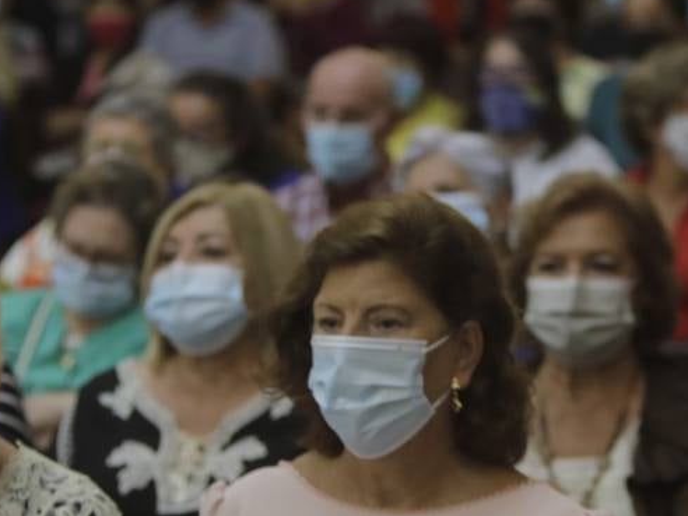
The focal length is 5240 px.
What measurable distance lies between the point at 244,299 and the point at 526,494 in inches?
97.9

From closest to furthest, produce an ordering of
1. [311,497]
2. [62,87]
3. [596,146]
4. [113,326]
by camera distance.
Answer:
[311,497], [113,326], [596,146], [62,87]

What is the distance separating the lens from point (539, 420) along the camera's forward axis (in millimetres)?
9276

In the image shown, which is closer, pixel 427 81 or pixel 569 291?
pixel 569 291

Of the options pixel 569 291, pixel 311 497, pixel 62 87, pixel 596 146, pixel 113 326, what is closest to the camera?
pixel 311 497

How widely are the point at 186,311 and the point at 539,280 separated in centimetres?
67

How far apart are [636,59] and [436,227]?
37.3 ft

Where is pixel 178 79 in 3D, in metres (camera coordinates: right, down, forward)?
(-0.48, -0.52, 15.29)

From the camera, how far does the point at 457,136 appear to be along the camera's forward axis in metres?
12.6

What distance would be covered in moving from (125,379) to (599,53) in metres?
10.9

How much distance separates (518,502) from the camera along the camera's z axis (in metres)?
7.04

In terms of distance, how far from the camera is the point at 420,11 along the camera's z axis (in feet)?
84.1

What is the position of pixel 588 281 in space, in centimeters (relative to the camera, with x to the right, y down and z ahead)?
(42, 4, 913)

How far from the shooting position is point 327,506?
715 centimetres

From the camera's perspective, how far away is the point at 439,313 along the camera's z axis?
23.8ft

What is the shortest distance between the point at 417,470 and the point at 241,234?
256 centimetres

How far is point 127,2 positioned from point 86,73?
193 cm

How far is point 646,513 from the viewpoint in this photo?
8820 millimetres

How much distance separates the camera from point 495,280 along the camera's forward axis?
737 centimetres

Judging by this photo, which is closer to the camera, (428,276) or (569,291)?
(428,276)

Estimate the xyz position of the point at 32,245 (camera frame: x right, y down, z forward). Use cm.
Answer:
(-76, -3, 1288)

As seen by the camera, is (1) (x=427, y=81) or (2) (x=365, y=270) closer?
(2) (x=365, y=270)

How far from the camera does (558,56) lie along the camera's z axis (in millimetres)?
18317
